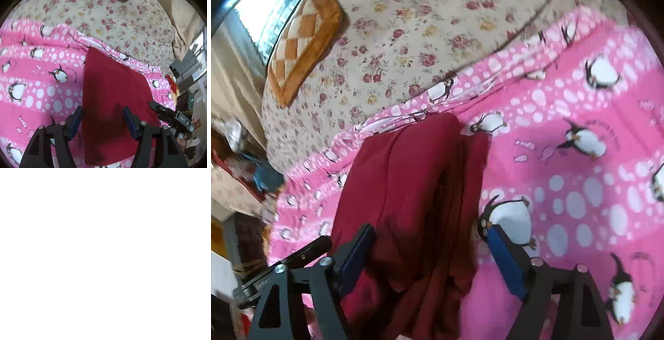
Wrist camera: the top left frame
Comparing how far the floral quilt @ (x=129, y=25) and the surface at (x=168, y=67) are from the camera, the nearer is the floral quilt @ (x=129, y=25).
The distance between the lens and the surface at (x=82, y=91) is 175 millimetres.
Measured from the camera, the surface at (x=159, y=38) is 363 millimetres away.
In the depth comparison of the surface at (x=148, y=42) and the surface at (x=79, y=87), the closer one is the surface at (x=79, y=87).
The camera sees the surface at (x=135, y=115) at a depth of 88 millimetres.
